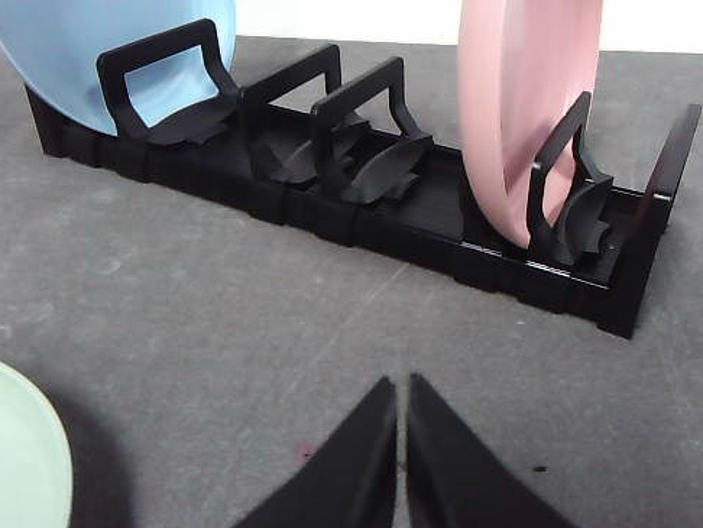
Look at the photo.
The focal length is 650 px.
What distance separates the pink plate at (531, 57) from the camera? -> 14.3 inches
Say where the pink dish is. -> The pink dish is in the black rack, toward its right end.
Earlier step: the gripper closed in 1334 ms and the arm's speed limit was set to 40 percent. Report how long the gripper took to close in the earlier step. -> The gripper took 1334 ms to close.
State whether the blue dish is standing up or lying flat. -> Standing up
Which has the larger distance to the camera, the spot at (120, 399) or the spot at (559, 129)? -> the spot at (559, 129)
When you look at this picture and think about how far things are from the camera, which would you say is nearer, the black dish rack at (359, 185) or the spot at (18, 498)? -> the spot at (18, 498)
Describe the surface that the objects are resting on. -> A flat, mottled grey surface
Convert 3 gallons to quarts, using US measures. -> 3 US gallons is 12 quarts.
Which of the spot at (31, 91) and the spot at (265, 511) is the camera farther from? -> the spot at (31, 91)
